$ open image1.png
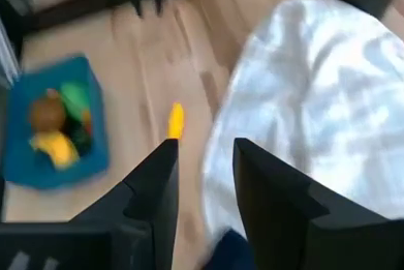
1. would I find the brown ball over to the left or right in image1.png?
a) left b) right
a
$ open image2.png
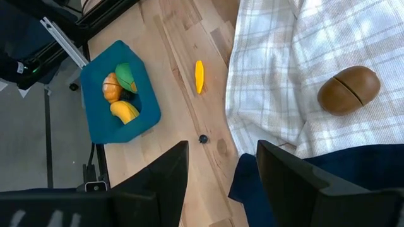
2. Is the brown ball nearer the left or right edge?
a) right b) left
a
